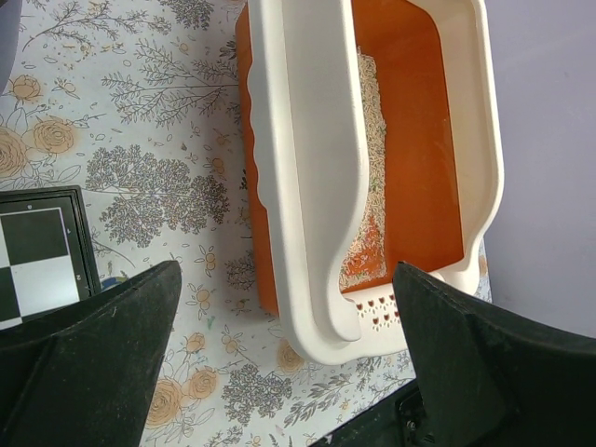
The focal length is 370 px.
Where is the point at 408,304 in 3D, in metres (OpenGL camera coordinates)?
(0.043, -0.028, -0.133)

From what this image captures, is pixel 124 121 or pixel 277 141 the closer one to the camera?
pixel 277 141

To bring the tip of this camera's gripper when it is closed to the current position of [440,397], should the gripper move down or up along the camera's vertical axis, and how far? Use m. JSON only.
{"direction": "down", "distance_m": 0.031}

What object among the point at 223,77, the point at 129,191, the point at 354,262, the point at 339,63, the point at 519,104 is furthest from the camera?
the point at 519,104

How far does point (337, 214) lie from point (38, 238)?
0.213 metres

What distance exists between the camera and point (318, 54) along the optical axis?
0.266m

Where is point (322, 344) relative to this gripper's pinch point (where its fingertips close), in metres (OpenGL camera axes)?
(0.027, -0.074, -0.138)

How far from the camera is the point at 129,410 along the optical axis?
0.104 m

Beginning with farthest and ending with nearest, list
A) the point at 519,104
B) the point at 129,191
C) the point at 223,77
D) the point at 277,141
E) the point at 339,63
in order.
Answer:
1. the point at 519,104
2. the point at 223,77
3. the point at 129,191
4. the point at 277,141
5. the point at 339,63

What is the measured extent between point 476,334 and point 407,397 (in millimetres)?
496

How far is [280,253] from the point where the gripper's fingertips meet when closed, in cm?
12.6

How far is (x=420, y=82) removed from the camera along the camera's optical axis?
1.509ft

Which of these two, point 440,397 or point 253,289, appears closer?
point 440,397

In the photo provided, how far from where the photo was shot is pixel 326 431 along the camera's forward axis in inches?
16.80

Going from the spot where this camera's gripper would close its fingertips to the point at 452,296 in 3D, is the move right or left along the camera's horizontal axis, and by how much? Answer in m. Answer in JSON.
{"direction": "right", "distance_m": 0.047}

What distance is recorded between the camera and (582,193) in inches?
24.22

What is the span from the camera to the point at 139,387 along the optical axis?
110mm

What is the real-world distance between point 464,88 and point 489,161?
0.297 feet

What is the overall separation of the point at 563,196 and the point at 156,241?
0.679 meters

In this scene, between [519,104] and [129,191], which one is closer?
[129,191]

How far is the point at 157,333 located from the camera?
125 millimetres

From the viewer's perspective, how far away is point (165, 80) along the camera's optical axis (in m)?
0.343

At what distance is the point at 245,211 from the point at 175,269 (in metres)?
0.241

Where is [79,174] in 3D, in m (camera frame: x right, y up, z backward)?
(-0.171, 0.042, -0.294)

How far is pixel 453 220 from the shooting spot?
0.435 m

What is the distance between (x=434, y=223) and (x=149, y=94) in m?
0.352

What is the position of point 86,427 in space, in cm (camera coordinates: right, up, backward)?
(-4.7, -4.6, -8.2)
